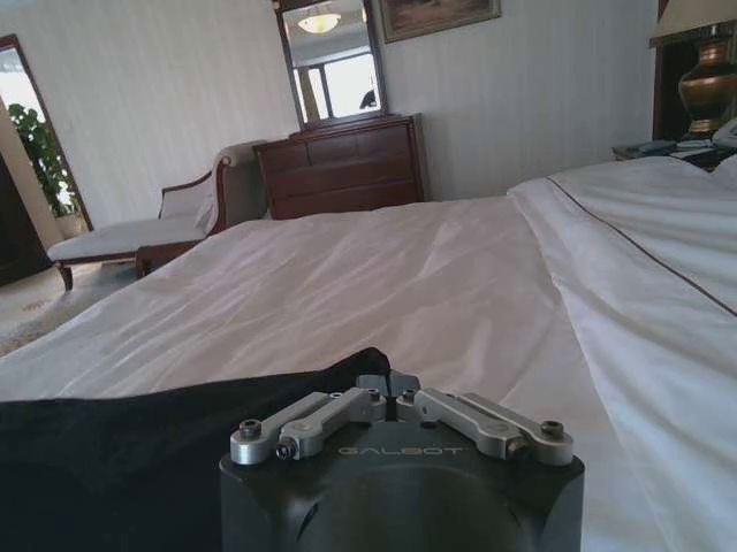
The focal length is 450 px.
1. Does point <676, 96> fall at a range of less than 380 cm from the camera? Answer yes or no.
Yes
2. Which one is closer up, point <377, 216> or point <627, 120>?
Point <377, 216> is closest.
3. If you stretched a string from point <96, 84> straight to point <676, 96>, how long would it be? A rough figure will do.
Around 428 cm.
4. How far is point <377, 216> away from point <615, 438>? A rough figure will do.
The distance is about 112 cm.
5. Which one is closer up, point <96, 84> or point <615, 438>?
Point <615, 438>, it seems.
